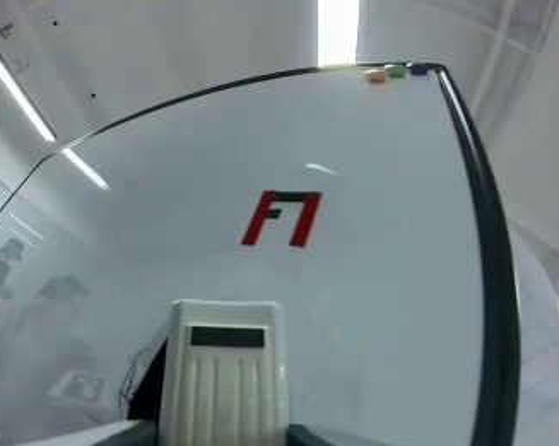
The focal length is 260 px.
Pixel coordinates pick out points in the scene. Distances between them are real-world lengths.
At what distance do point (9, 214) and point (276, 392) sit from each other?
859 millimetres

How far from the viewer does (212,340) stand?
9.4 cm

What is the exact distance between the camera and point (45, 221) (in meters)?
0.35

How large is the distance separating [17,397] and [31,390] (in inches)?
1.09

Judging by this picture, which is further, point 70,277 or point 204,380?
point 70,277

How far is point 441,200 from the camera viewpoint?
19.2cm

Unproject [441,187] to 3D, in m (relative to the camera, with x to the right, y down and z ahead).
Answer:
(0.128, -0.033, 0.201)

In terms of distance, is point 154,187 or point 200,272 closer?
point 200,272

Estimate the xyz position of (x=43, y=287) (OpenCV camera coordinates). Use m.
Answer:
(-0.284, 0.063, 0.227)

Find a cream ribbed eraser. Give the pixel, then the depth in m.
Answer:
[221,433], 0.074 m

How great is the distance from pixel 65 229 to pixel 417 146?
0.44 meters

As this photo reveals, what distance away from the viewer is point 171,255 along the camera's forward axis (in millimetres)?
203

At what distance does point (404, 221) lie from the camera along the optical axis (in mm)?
183

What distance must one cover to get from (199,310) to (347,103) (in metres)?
0.31

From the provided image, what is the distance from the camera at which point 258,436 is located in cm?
7.6

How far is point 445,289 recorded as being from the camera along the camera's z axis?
0.14 m

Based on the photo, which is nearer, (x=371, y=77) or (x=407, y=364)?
(x=407, y=364)

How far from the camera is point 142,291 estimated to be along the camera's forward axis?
0.603 feet
